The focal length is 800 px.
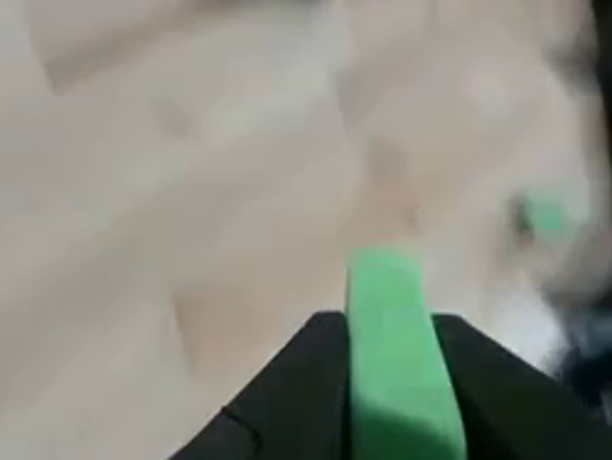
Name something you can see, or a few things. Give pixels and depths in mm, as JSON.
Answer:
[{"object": "small bright green block", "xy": [399, 416], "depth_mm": 77}]

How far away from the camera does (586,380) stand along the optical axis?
73.0 cm

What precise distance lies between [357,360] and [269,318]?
254 mm

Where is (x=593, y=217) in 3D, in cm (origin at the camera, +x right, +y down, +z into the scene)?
(21.7, -1.0, 59.8)

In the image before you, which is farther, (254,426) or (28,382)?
(28,382)

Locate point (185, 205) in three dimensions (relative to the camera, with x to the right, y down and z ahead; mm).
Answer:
(-45, -9, 299)

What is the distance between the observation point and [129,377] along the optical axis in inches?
11.28

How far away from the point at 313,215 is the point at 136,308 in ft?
0.329

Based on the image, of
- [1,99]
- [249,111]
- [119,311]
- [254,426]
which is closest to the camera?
[254,426]

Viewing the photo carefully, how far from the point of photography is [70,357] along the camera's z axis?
0.879ft

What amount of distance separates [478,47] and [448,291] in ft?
0.458

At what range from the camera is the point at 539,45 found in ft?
1.667

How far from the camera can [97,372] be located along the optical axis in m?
0.276

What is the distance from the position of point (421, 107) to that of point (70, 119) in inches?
8.19

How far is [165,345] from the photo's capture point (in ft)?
0.978

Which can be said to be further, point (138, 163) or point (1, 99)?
point (138, 163)

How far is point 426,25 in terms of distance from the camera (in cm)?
40.9

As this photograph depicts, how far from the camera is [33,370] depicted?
258mm
